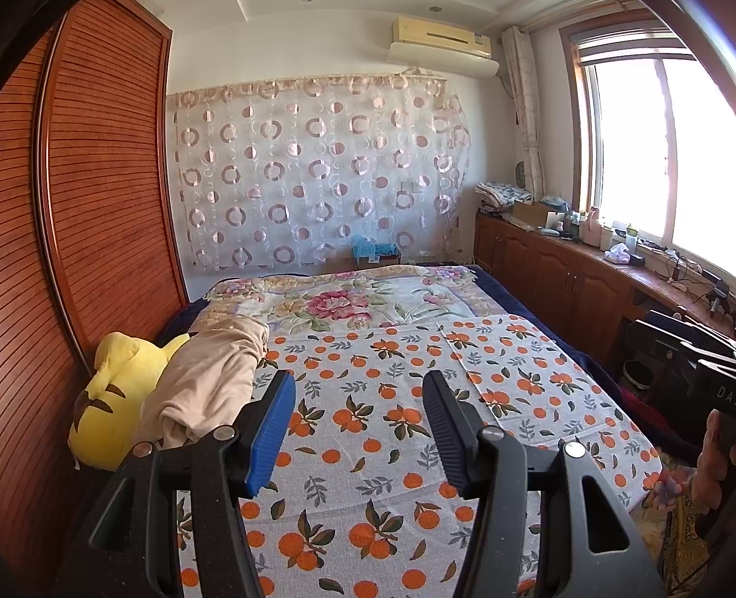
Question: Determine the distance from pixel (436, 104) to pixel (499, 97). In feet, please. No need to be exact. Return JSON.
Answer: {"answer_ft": 2}

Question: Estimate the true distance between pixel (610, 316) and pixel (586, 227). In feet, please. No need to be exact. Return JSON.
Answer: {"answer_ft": 2}

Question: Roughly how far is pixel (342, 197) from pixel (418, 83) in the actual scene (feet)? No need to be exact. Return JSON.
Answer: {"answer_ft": 4}

